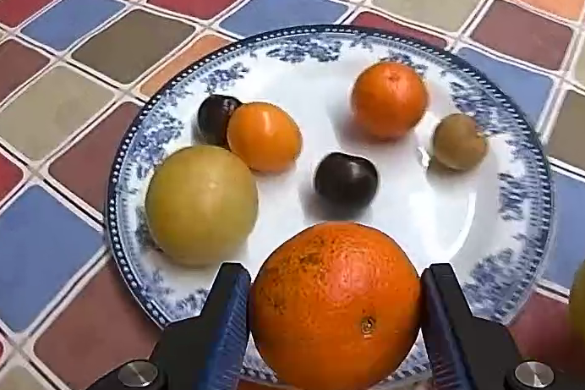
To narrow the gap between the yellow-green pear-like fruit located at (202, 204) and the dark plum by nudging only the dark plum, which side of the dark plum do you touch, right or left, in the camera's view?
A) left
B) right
B
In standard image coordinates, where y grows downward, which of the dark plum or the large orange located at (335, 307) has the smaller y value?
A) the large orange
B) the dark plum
B
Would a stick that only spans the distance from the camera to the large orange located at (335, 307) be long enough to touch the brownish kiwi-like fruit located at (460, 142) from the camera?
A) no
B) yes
A
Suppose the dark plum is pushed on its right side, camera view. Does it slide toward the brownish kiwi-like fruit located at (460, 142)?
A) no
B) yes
A
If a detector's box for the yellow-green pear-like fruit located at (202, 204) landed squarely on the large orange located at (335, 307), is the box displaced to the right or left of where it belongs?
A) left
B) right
B
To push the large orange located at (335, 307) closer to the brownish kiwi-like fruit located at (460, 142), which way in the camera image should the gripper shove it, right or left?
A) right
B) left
A
